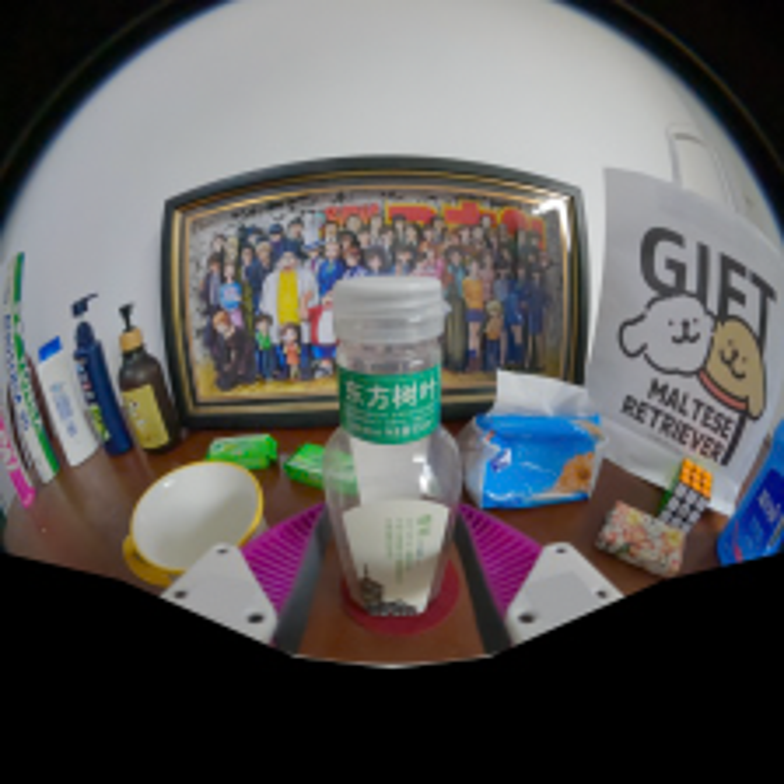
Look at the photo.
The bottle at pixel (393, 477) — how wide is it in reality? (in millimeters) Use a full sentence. The true width of the bottle at pixel (393, 477) is 50 mm.
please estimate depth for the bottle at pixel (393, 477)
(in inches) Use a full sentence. The range from the camera to the bottle at pixel (393, 477) is 4.3 in.
